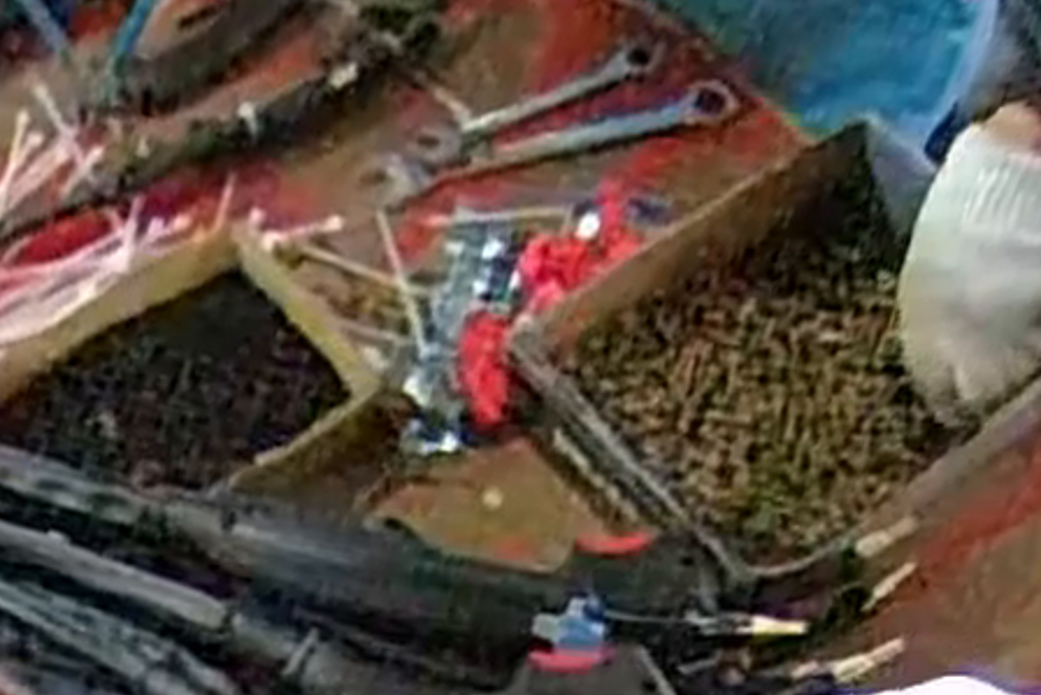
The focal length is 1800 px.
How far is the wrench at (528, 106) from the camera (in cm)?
105.1
